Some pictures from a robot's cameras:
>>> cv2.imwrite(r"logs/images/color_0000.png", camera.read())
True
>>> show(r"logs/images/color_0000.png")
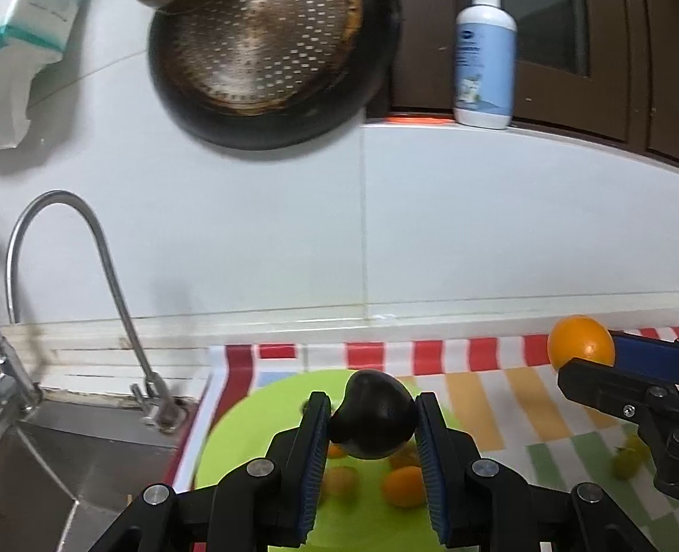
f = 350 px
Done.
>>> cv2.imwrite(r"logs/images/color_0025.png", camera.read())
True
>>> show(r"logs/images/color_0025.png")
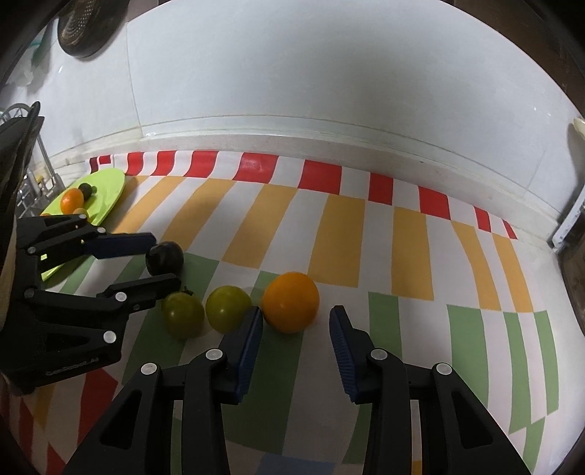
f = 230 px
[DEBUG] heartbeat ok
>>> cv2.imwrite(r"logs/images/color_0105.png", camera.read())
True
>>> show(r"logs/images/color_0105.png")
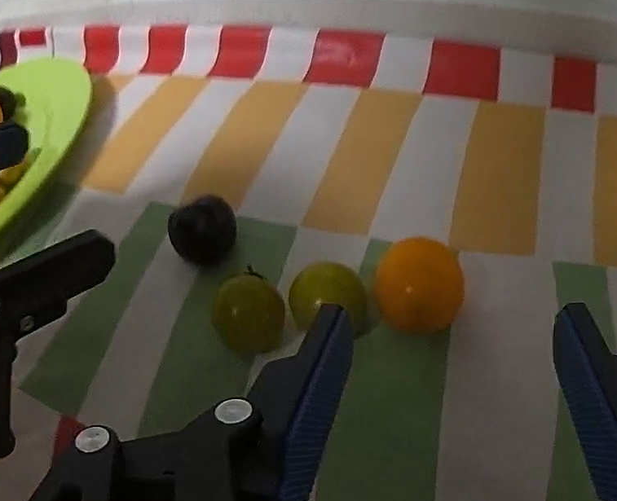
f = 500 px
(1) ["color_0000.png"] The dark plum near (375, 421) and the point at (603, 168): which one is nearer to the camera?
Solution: dark plum near (375, 421)
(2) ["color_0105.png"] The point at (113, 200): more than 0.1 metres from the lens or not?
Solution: yes
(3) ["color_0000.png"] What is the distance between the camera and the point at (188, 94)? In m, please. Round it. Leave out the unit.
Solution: 0.25
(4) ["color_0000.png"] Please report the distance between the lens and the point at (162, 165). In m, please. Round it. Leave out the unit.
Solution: 0.31
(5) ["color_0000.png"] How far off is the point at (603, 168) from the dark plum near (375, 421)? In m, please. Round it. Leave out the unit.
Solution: 0.38
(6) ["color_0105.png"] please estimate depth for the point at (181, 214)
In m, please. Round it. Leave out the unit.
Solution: 0.21
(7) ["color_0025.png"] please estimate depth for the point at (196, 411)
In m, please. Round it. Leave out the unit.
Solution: 0.05
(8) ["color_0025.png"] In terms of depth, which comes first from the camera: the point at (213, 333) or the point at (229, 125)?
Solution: point at (213, 333)
